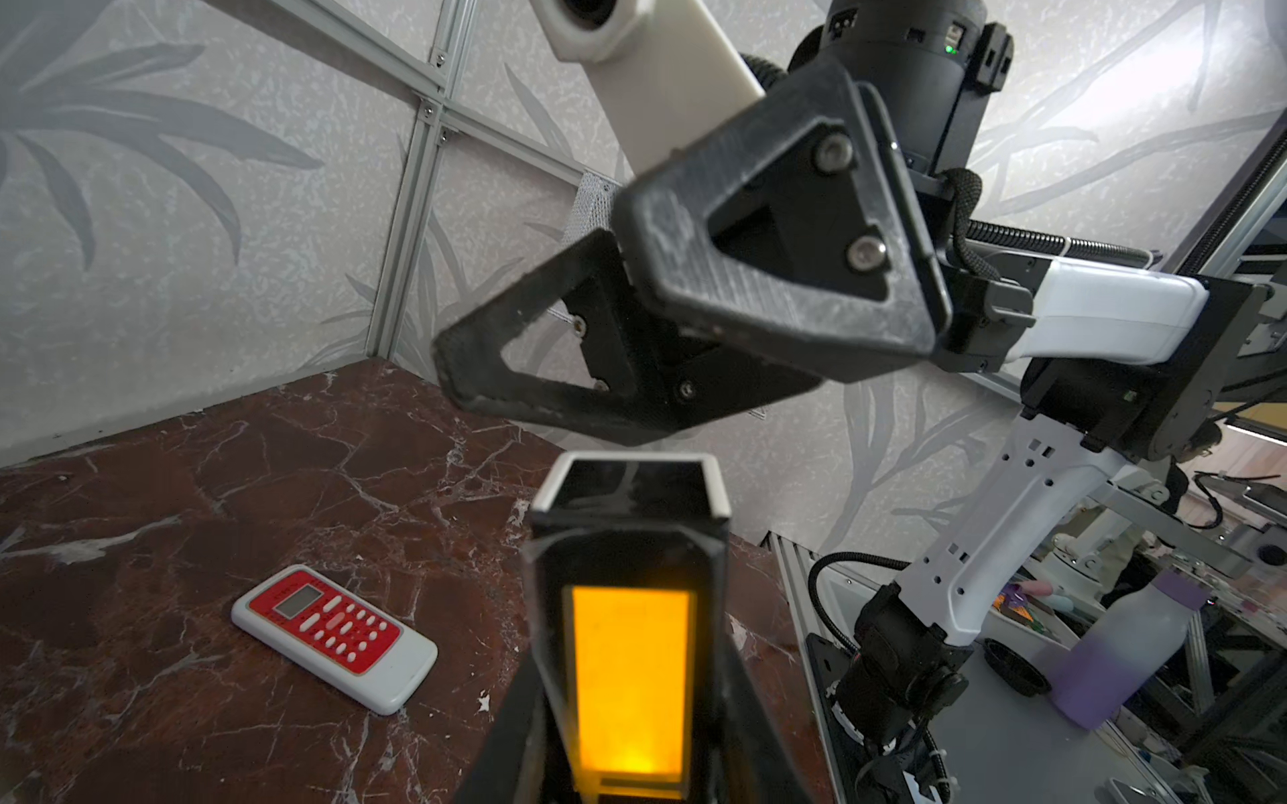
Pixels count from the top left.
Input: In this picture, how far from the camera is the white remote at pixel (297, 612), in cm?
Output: 32.0 centimeters.
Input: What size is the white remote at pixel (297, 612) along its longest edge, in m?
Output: 0.136 meters.
